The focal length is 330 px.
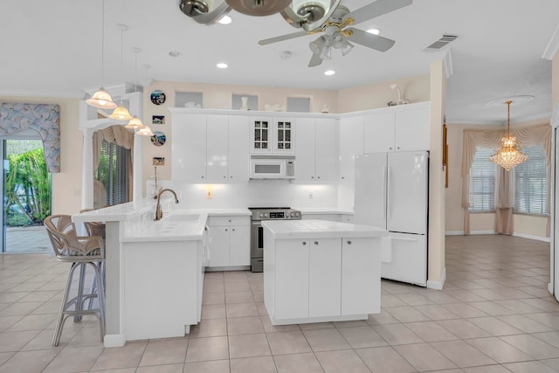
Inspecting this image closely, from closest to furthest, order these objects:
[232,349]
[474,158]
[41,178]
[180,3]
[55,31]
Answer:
[180,3]
[232,349]
[55,31]
[41,178]
[474,158]

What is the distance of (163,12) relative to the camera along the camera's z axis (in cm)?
307

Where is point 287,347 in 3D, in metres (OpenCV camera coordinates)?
(0.07, 1.30, 2.65)

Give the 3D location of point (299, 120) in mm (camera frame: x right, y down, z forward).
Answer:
(318, -1074, 5297)

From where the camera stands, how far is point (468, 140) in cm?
816

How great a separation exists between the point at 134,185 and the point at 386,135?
3895 millimetres

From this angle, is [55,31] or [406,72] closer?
[55,31]

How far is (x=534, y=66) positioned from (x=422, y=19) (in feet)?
7.98

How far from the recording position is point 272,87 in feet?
17.9

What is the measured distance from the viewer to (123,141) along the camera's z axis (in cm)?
669

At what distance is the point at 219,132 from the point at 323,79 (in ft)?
5.89

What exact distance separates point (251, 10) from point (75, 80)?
204 inches

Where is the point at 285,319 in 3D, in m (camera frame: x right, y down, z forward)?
(0.05, 1.20, 2.96)

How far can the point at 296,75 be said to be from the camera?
4.86 m

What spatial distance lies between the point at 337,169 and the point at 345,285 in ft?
8.96

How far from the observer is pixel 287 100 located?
18.7 ft

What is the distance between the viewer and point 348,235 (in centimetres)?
294

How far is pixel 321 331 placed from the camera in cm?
293

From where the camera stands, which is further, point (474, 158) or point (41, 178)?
point (474, 158)

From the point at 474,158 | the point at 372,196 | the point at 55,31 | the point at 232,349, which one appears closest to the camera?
the point at 232,349

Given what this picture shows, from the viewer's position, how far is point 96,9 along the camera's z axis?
3018mm

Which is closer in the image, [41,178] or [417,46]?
[417,46]

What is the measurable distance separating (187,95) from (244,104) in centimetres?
100
